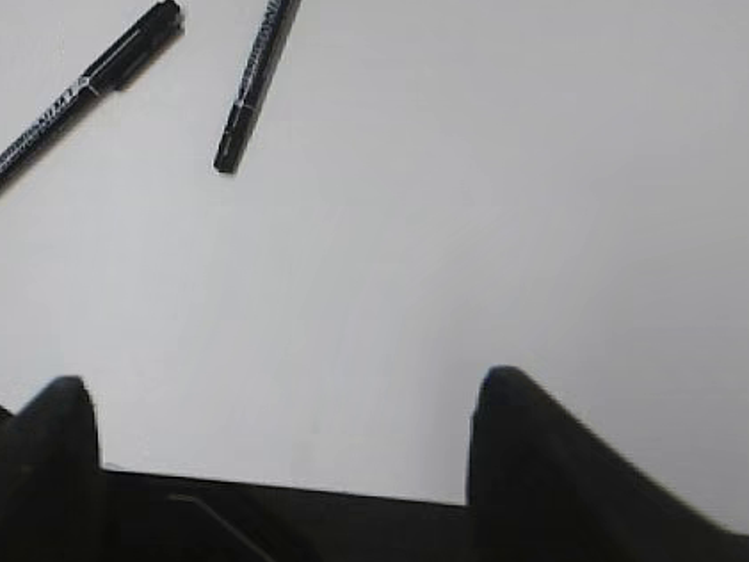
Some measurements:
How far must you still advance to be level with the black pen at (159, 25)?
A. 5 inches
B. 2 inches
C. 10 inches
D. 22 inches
C
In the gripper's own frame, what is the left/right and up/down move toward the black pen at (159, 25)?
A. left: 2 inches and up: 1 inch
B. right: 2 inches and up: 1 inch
A
